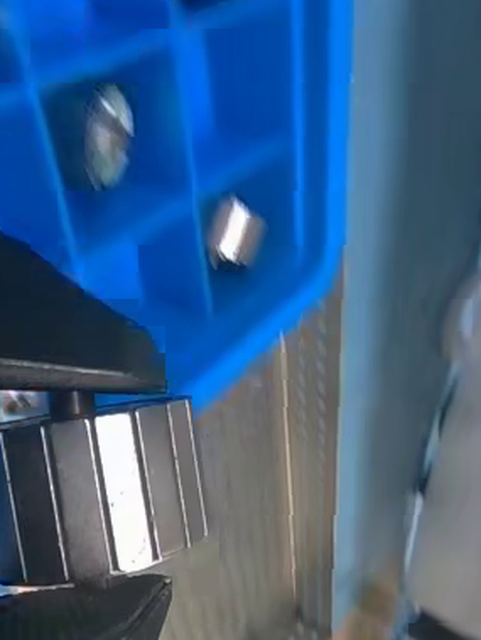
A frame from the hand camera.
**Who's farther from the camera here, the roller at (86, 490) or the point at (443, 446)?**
The point at (443, 446).

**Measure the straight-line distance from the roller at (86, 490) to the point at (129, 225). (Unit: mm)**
Approx. 135 mm.

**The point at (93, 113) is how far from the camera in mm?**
Approx. 193 mm.

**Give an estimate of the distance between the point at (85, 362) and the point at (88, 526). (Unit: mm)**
Approx. 25 mm.

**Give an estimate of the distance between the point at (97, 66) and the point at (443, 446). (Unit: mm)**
Approx. 647 mm.

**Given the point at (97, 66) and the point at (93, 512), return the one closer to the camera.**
The point at (93, 512).

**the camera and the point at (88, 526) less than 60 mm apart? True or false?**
False.

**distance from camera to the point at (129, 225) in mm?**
Approx. 209 mm.

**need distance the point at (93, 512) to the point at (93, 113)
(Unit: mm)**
Approx. 138 mm.

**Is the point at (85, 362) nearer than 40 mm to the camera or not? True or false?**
False.

